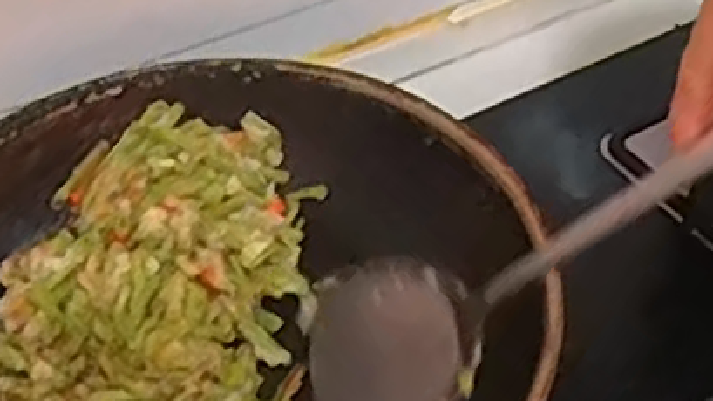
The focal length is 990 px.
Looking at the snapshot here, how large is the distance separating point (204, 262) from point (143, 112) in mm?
106

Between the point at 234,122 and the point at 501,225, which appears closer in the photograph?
the point at 501,225

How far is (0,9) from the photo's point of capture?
68.4 centimetres

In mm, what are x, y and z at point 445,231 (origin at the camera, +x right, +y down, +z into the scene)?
(50, 17, 555)

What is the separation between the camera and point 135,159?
58.2cm

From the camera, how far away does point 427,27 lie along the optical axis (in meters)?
0.812

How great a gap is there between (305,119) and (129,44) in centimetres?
19.9

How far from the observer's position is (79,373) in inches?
19.96

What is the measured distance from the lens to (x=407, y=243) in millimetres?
571

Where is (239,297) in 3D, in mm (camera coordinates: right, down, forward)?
(-62, 52, 541)

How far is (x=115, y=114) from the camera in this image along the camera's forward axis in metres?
0.575

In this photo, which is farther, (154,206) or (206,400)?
(154,206)

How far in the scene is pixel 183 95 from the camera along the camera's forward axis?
0.590m

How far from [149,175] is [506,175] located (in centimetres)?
20.9

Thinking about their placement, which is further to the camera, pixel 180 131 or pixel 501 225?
pixel 180 131

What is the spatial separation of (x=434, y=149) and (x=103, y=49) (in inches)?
11.43

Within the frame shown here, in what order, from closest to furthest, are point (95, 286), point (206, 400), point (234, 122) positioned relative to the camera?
point (206, 400)
point (95, 286)
point (234, 122)

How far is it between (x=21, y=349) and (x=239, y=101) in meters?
0.185

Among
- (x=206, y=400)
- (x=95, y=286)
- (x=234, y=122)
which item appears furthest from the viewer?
(x=234, y=122)

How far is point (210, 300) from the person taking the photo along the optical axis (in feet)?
1.754

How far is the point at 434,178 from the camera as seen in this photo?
55.5 cm

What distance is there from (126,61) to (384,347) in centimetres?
34.0

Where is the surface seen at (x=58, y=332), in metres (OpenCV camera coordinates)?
(-0.153, 0.068, 0.530)
